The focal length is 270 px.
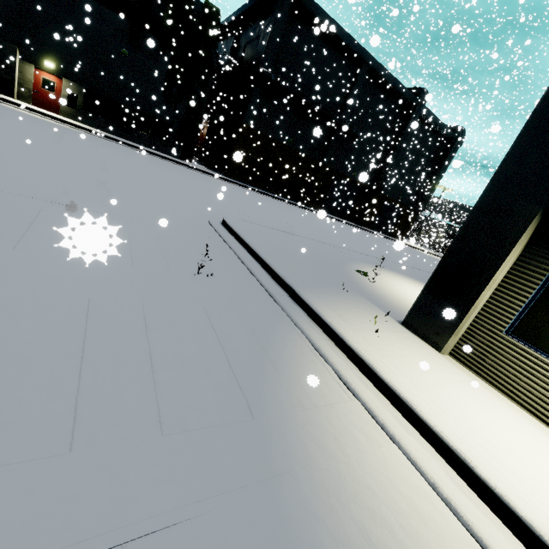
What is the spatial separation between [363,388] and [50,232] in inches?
205

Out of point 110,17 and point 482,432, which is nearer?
point 482,432

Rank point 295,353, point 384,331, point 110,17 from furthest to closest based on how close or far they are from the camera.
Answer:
point 110,17 > point 384,331 > point 295,353

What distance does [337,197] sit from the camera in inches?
1373

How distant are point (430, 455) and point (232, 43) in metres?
39.4

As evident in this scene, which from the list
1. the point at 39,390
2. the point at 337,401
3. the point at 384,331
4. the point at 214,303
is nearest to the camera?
the point at 39,390

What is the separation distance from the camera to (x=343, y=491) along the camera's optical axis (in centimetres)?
225

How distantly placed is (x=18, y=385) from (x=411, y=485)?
342 centimetres

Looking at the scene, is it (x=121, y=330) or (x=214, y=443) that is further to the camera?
(x=121, y=330)

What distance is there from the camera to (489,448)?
3080 millimetres

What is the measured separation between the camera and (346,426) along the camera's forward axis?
2936mm

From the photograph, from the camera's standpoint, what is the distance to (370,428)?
120 inches

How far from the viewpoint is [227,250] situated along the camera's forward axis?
6.91m

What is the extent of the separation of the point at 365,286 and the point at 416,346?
2.89 metres

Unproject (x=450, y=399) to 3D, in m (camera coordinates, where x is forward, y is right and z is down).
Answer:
(3.74, 2.40, 1.70)

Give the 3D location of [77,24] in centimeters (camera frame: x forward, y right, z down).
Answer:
(1786, -1281, -1627)

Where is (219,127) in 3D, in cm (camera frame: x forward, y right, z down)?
(3164, -638, -1696)

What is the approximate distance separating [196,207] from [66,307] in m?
7.73

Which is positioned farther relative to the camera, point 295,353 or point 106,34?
point 106,34

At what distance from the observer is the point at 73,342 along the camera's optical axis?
8.49 ft

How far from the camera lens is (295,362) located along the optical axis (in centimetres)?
365

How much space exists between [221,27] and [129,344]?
4287 cm

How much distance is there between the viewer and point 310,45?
81.9 feet
